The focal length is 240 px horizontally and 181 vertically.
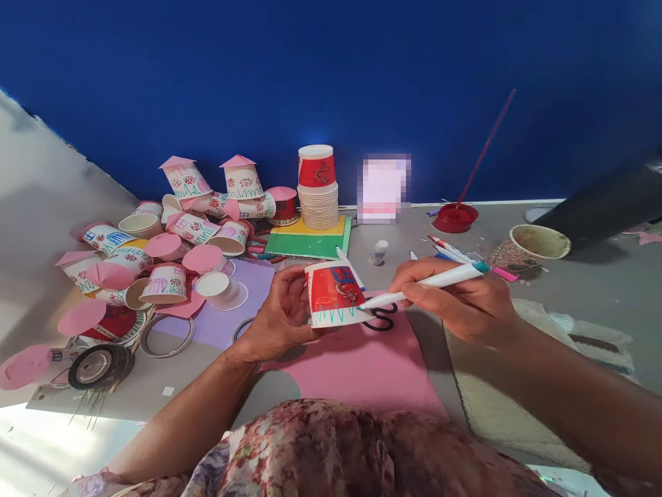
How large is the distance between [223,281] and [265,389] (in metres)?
0.198

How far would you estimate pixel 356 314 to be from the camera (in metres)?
0.242

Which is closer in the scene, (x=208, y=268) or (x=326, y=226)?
(x=208, y=268)

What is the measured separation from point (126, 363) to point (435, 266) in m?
0.440

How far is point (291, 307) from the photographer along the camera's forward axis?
29.7cm

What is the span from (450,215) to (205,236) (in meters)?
0.450

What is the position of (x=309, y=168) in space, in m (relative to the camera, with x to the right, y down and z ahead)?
(-0.035, -0.166, 0.363)

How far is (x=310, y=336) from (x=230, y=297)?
166mm

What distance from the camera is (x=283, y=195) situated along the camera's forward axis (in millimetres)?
432

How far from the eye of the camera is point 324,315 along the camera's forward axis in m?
0.238

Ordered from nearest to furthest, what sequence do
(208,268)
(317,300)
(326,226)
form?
(317,300) < (208,268) < (326,226)

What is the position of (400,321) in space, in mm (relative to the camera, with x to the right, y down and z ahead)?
(99, 143, 369)

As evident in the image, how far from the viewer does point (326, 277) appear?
0.257 meters

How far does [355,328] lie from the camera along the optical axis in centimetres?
36.6

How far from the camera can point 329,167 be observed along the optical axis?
1.218ft

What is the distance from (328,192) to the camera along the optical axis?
42.3cm

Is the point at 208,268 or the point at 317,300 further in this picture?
the point at 208,268

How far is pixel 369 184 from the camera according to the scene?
435mm

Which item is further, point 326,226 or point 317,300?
point 326,226

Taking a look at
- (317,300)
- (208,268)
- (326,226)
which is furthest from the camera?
(326,226)

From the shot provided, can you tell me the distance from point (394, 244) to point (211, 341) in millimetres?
389

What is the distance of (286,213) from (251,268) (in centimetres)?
16.1

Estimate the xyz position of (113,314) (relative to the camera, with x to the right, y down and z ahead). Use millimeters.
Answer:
(-324, 132, 309)
